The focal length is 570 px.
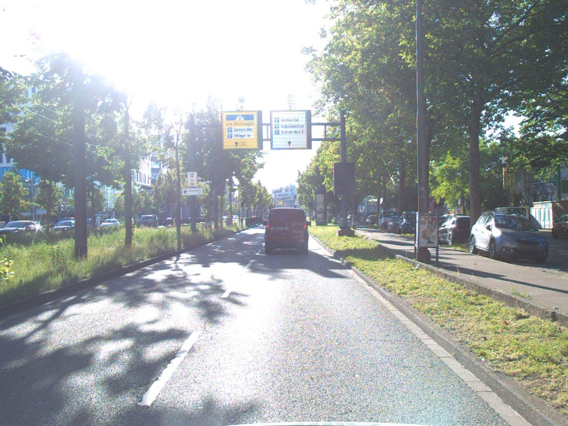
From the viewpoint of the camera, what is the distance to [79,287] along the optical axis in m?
11.8

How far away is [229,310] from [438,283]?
14.4 feet

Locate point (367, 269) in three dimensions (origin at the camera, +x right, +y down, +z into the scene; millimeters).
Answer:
(2156, 1393, 14758)

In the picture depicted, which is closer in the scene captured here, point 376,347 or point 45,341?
point 376,347

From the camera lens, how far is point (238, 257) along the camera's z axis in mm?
21909

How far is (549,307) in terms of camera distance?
7827 mm

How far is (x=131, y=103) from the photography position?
64.1 feet

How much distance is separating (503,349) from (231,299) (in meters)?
5.73

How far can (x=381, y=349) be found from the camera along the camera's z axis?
259 inches

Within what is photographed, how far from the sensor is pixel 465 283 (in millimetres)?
10432

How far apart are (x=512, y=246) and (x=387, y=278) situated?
22.9ft

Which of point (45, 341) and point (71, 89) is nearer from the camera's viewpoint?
point (45, 341)

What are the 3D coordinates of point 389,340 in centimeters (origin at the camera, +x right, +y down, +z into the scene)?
(133, 153, 716)

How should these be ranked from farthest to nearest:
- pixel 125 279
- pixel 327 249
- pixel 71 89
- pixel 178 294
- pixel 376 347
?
pixel 327 249 → pixel 71 89 → pixel 125 279 → pixel 178 294 → pixel 376 347

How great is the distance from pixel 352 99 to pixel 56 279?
103 ft

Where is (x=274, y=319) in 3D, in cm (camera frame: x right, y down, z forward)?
(-14, 151, 855)

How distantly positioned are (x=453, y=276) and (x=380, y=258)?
712 cm

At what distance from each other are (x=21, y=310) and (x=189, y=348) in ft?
12.7

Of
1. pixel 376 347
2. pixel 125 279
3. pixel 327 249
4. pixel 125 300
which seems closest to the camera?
pixel 376 347

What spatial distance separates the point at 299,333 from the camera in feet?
24.6

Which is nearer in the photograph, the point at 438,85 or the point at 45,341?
the point at 45,341

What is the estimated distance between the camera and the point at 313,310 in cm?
931

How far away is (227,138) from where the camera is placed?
116 ft
